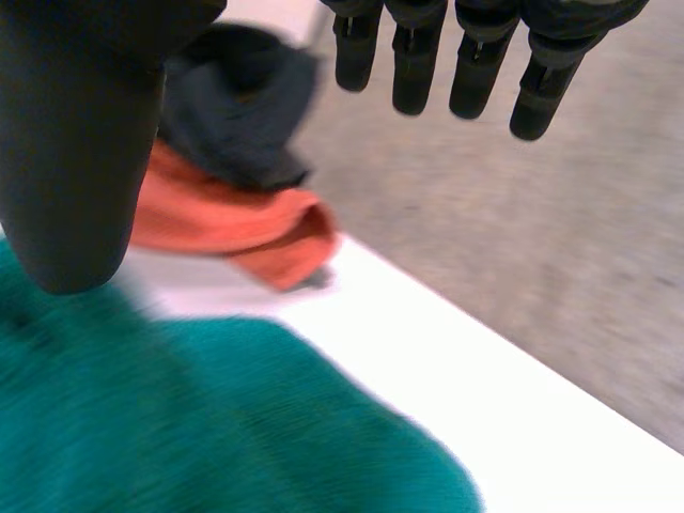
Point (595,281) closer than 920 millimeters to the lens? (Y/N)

Y

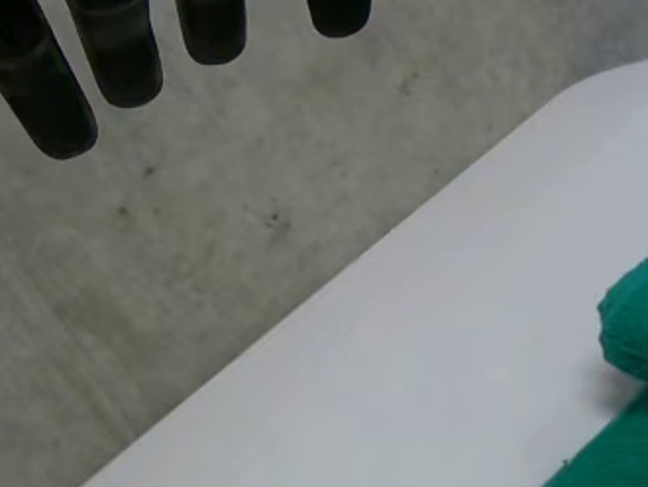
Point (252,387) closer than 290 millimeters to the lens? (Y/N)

N

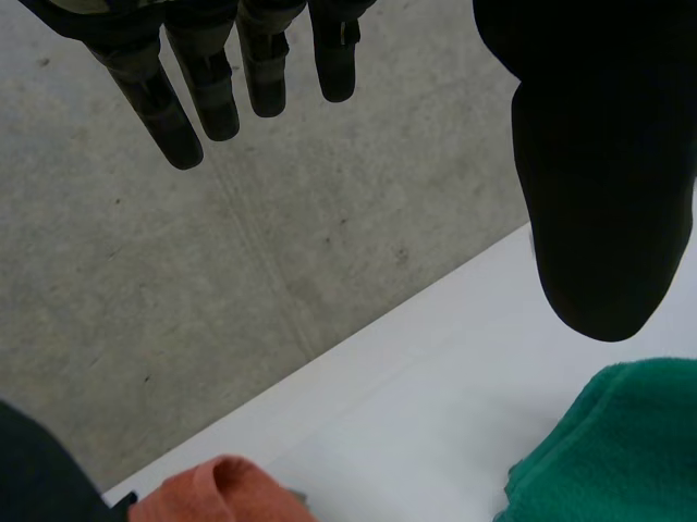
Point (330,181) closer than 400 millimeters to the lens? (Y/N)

N

